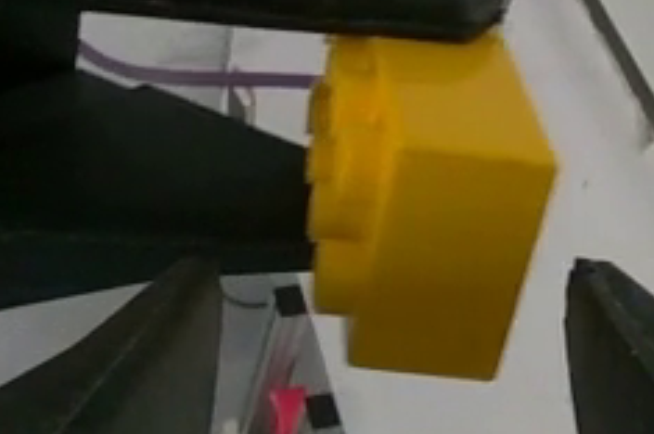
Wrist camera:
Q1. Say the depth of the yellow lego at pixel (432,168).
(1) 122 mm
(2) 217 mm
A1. (1) 122 mm

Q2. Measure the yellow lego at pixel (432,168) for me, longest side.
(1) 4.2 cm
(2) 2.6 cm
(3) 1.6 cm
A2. (1) 4.2 cm

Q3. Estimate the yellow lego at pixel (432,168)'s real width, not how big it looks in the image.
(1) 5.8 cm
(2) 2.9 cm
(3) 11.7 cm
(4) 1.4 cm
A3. (2) 2.9 cm

